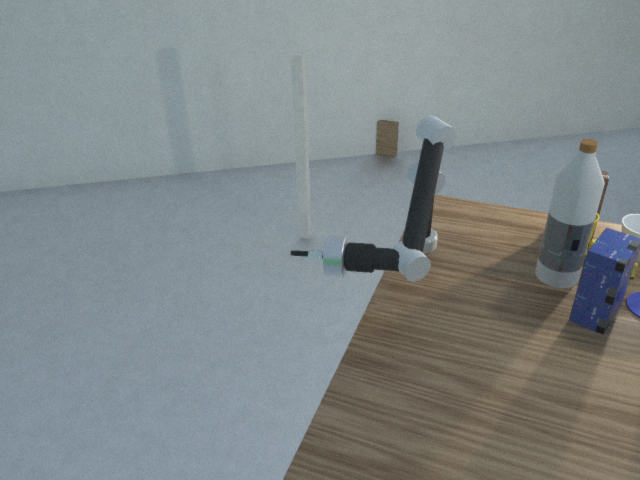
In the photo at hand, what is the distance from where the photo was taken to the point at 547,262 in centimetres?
127.1

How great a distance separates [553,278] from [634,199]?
248.3 cm

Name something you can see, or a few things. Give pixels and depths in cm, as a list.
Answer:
- bottle [570, 218]: 119.4 cm

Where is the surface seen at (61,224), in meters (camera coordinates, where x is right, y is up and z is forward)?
(-1.384, 0.083, 3.290)

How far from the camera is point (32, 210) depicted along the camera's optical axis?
3418mm

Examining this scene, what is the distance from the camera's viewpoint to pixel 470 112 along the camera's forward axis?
3.893 metres

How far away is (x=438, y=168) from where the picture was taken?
1.241 meters

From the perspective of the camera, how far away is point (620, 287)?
44.14 inches

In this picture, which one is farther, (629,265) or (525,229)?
(525,229)

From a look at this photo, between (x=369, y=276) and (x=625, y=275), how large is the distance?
177.6 centimetres

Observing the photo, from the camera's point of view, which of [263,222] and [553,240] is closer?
[553,240]

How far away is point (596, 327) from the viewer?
3.823 ft

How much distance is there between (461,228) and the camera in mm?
1480

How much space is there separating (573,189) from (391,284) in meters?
0.404

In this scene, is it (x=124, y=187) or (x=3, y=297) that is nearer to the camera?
(x=3, y=297)

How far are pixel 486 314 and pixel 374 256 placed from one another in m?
0.252

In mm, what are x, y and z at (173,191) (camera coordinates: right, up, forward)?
(-851, 282, 3569)

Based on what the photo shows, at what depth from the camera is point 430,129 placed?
124.8 centimetres
